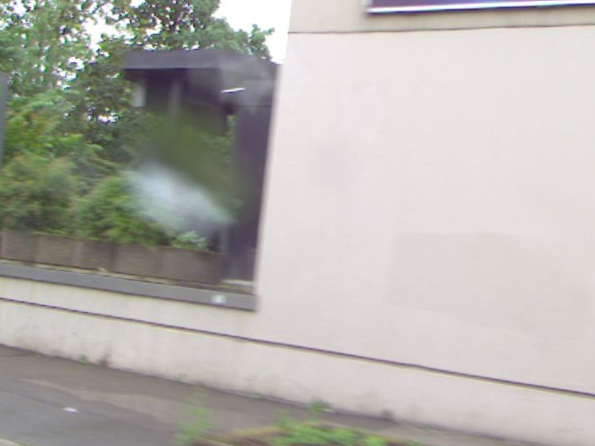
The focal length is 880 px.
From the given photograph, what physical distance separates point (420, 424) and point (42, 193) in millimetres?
6489

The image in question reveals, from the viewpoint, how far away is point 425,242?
932 centimetres

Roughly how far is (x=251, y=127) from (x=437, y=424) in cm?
451

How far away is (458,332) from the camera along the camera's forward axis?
29.6ft

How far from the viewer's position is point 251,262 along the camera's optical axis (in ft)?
37.0

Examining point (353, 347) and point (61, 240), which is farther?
point (61, 240)

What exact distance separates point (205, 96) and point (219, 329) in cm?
473

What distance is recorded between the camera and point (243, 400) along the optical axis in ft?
33.3

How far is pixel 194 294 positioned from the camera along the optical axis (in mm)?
10819

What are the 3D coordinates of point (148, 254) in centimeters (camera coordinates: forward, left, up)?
(1151, 188, -41)

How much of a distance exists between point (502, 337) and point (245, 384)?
3.21 metres

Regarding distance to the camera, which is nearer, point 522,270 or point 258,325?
point 522,270

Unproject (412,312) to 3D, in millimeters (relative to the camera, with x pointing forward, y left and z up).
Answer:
(9341, -1244, -923)

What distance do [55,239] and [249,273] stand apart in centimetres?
288

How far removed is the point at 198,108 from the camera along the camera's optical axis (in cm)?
1425

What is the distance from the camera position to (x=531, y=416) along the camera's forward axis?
8.47 metres

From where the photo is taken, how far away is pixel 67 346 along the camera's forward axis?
1196 cm

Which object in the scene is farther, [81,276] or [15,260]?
[15,260]

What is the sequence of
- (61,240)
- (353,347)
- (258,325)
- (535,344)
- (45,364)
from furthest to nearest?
(61,240)
(45,364)
(258,325)
(353,347)
(535,344)

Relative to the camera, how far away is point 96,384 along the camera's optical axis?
33.5ft

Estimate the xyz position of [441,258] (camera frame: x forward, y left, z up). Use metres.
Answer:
(9.21, -1.52, -0.36)

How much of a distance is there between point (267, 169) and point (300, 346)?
2362 mm

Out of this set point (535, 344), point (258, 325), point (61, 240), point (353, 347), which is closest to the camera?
point (535, 344)
